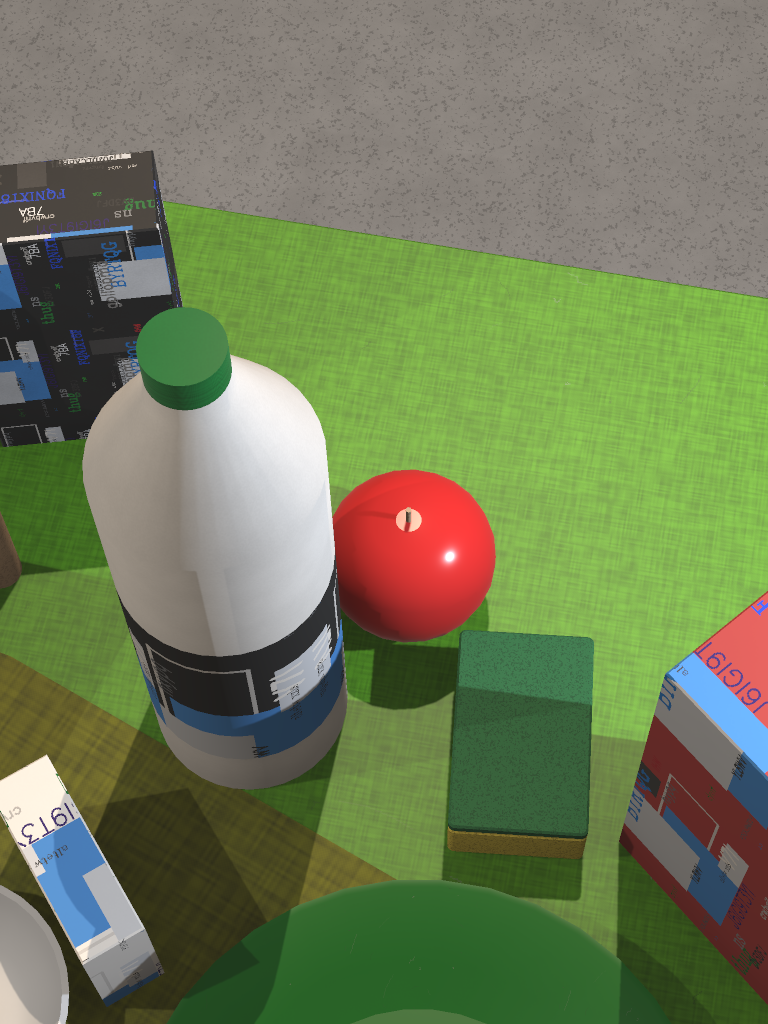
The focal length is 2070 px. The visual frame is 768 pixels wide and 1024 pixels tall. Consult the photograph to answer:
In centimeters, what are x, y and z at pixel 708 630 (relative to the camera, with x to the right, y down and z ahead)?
(15.1, 5.5, 96.5)

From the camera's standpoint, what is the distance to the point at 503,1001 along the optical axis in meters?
0.880

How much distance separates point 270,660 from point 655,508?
0.261m

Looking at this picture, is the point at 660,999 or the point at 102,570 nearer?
the point at 660,999

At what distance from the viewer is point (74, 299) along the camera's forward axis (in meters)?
0.905

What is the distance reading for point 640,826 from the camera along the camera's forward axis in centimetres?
87.9

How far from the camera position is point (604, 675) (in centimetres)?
95.5

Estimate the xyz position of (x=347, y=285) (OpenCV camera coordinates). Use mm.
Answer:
(-19, -115, 1053)

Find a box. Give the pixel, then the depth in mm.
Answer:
(77, 288), 897 mm

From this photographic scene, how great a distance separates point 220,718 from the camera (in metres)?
0.854

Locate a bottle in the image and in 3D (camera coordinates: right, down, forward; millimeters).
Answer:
[222,553], at (-56, 14, 721)

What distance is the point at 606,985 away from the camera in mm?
871

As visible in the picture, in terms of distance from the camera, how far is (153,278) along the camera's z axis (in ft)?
2.943

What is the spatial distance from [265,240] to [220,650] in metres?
0.338

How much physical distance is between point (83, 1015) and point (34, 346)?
0.296 meters

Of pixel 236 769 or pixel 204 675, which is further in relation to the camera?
pixel 236 769

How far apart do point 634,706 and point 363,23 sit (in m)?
1.460

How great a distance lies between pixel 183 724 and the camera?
0.878m

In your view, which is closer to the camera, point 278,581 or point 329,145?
point 278,581
